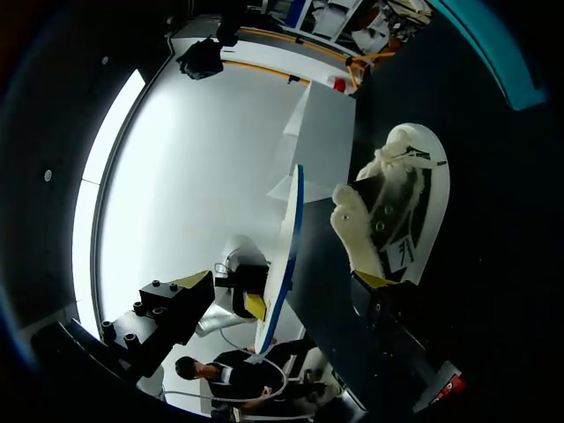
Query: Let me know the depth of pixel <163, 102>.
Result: 145.9 centimetres
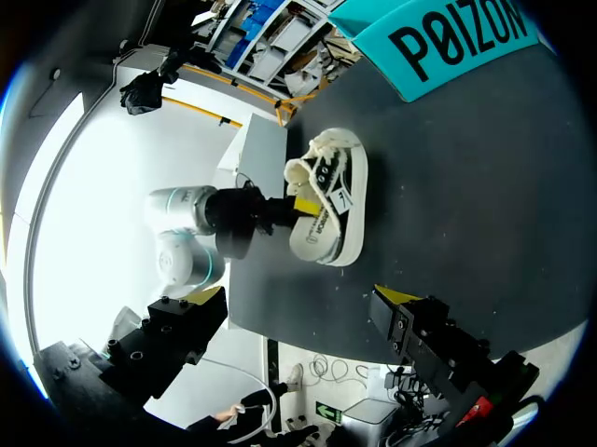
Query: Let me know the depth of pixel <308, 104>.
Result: 56.6 centimetres
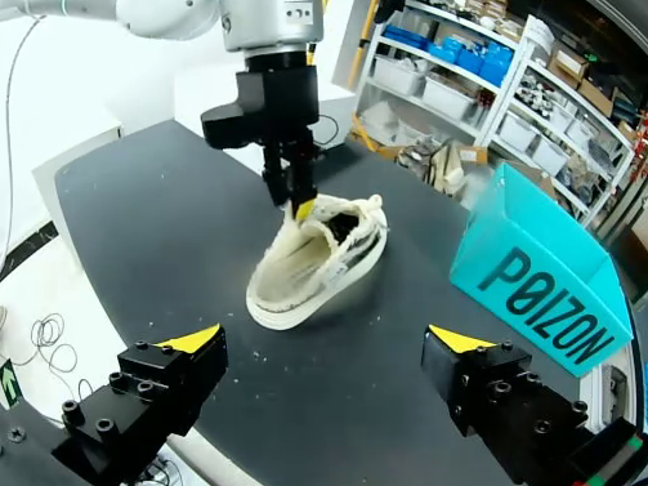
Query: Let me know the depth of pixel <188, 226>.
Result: 38.2 centimetres
